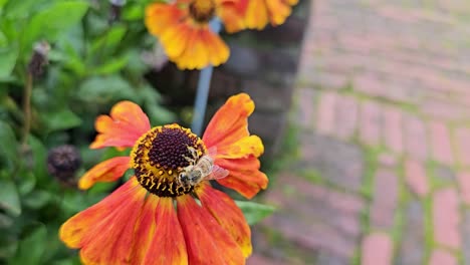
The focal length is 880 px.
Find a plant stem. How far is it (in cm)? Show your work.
Position in the image: (27, 108)
Edges: (24, 147), (28, 71)
Size in pixels = √((28 − 24)² + (147 − 71)²) = 76 px
True size ≈ 3.4 cm
Distance from the camera = focal length × true size ÷ size in pixels = 880 × 3.4 ÷ 76 = 39.4 cm
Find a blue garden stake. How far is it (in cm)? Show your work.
Position in the image: (203, 88)
Edges: (195, 133), (216, 18)
Size in pixels = √((216 − 195)² + (133 − 18)²) = 117 px
True size ≈ 6.5 cm
Distance from the camera = focal length × true size ÷ size in pixels = 880 × 6.5 ÷ 117 = 48.9 cm
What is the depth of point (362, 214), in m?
0.712
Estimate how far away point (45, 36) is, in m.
0.398
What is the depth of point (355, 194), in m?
0.734
